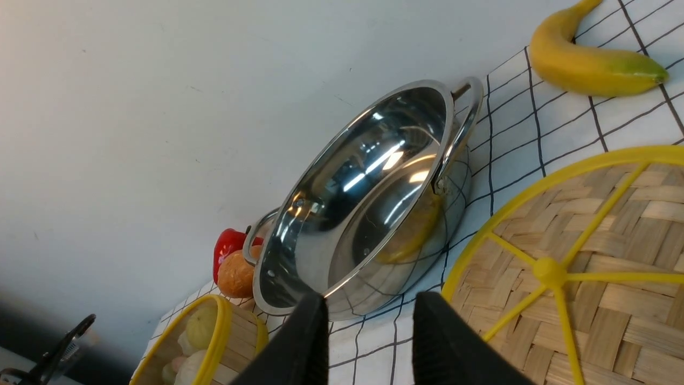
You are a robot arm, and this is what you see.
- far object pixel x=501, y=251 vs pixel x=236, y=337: pixel x=236, y=337
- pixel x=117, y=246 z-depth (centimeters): 85.8
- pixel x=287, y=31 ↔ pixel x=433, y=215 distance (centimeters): 30.2
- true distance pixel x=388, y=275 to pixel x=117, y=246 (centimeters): 63.1
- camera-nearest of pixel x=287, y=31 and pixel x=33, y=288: pixel x=287, y=31
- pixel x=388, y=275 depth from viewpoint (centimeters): 39.4
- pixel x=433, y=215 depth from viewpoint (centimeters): 39.3
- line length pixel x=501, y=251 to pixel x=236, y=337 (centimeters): 31.8
